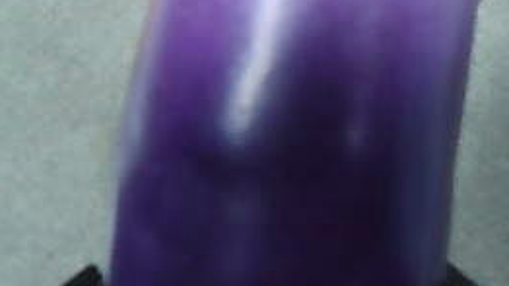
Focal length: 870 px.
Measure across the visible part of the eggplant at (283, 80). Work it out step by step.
Actual size ≈ 3.7 cm
Edges: (136, 67), (463, 98)
Size in pixels = √((463 - 136)² + (98 - 67)²) = 328 px
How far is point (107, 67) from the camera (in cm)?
35.3
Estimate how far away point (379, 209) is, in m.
0.09
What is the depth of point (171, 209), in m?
0.09
